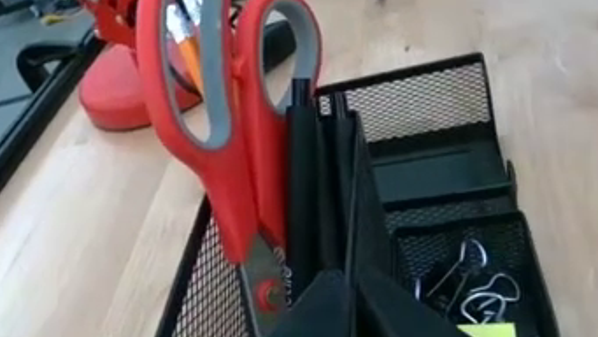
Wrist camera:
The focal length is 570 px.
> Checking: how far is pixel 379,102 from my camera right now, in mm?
320
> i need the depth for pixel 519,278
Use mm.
229
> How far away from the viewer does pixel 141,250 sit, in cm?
34.2
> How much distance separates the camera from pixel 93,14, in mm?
450
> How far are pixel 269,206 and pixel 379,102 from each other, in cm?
17.7
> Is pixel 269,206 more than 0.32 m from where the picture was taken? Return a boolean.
False
